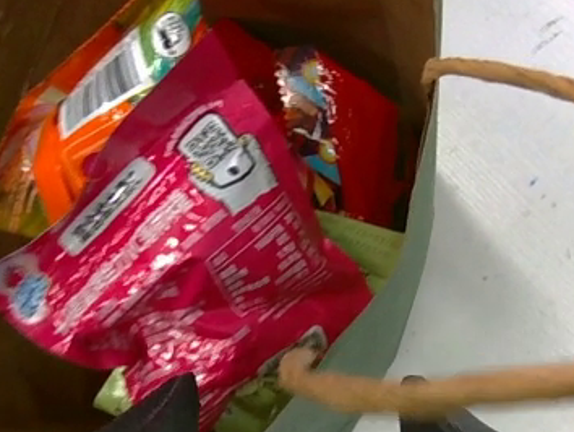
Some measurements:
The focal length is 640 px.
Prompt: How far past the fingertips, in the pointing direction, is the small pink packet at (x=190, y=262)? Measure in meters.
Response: Approximately 0.035 meters.

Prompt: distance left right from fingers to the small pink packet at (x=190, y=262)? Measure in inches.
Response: Left 1.1 inches.

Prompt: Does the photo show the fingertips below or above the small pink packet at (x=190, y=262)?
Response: Below.

